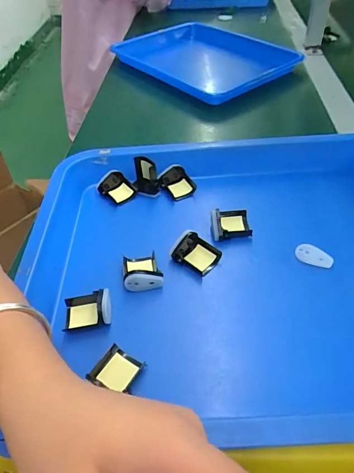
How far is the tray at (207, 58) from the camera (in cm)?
71.2
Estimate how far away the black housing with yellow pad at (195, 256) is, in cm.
35.2
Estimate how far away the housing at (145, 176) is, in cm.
42.7
